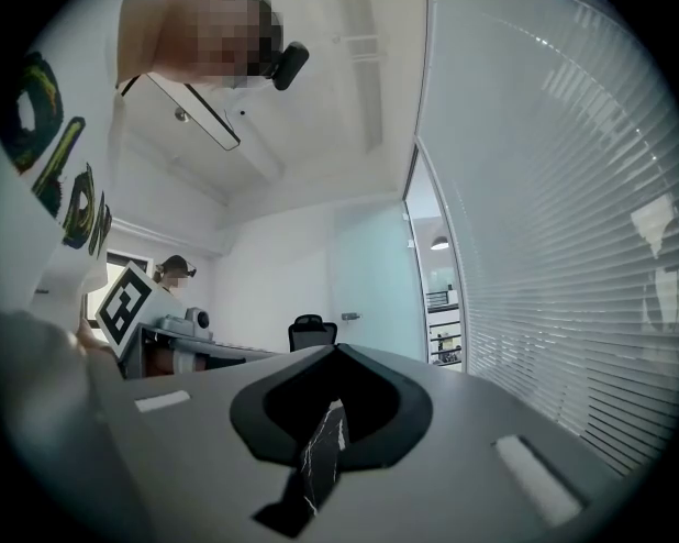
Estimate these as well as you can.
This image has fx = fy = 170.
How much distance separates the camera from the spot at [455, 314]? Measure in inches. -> 74.5 in
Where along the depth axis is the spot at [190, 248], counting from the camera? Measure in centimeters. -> 206.4 cm
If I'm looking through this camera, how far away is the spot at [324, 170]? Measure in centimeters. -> 234.7 cm
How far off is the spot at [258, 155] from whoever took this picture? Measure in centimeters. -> 203.5 cm
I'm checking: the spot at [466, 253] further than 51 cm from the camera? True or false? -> true
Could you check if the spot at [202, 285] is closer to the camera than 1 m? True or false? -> false
